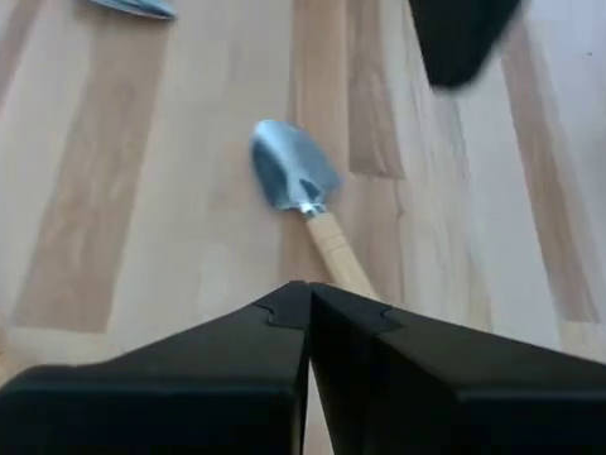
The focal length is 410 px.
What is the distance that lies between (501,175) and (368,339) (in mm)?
278

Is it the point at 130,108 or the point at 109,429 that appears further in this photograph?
the point at 130,108

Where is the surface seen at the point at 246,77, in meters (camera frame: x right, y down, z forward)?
(-0.040, -0.105, 0.286)

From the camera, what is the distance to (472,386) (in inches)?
1.59

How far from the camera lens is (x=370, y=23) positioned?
33.5 centimetres

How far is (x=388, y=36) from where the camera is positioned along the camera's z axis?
1.094 feet

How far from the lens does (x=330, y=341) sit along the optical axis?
78 millimetres

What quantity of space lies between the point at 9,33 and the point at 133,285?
196mm

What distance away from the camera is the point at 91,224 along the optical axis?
221 millimetres

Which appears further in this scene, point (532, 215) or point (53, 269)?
point (532, 215)

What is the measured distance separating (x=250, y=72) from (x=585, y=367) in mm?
280

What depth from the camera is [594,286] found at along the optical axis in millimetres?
280

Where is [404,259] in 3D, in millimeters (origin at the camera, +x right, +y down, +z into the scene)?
(61, 20, 257)

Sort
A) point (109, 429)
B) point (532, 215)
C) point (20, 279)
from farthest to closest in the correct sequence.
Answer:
point (532, 215) → point (20, 279) → point (109, 429)

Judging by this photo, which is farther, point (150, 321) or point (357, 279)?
point (357, 279)

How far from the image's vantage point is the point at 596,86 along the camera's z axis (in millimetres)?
362

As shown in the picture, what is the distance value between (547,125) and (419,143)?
0.113 meters

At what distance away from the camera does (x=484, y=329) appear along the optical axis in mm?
250

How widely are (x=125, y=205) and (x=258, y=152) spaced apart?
0.286 ft

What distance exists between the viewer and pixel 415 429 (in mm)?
49

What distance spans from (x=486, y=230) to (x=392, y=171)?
73mm

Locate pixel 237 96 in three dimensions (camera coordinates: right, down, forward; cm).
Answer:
(-4.5, -8.9, 27.8)

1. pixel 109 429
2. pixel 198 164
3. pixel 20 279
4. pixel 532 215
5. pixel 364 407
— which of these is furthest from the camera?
pixel 532 215
